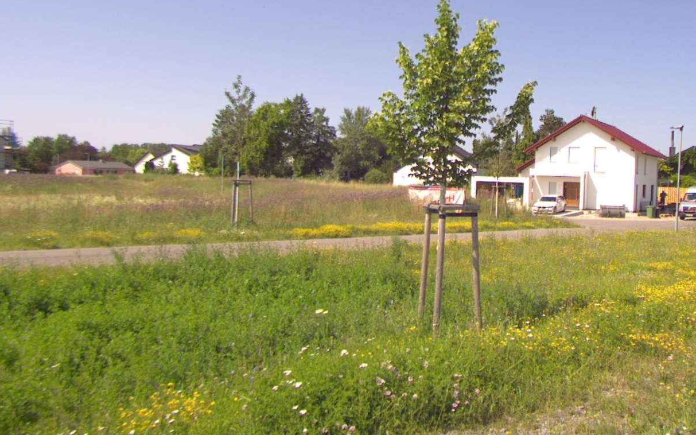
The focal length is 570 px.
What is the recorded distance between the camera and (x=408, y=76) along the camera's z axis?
271 inches

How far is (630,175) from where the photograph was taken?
46.7m

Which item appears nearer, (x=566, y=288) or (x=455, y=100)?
(x=455, y=100)

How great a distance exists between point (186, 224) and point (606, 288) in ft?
43.7

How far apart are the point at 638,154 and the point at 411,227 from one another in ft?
111

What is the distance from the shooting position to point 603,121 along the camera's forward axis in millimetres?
49697

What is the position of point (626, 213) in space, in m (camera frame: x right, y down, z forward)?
(21.62, -0.23, 42.43)

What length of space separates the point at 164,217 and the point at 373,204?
574 inches

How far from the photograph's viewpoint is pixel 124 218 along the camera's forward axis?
61.4ft

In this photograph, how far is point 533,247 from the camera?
673 inches

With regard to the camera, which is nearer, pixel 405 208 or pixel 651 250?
pixel 651 250

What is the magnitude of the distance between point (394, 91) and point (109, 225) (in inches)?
528

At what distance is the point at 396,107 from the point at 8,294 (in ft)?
20.2

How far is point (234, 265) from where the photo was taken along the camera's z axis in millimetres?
11042

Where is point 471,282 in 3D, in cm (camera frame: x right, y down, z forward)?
(252, 126, 1140)

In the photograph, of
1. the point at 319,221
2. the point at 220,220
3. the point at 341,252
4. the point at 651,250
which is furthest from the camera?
the point at 319,221

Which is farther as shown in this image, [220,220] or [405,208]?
[405,208]

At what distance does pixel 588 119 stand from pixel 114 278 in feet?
154

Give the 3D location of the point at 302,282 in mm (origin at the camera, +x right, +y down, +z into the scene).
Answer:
(-742, 1048, 9913)

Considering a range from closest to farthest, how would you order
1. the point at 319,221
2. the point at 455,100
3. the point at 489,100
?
the point at 455,100
the point at 489,100
the point at 319,221

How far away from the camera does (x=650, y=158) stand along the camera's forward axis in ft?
166

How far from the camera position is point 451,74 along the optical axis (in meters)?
6.43

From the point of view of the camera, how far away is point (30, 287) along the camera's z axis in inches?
338
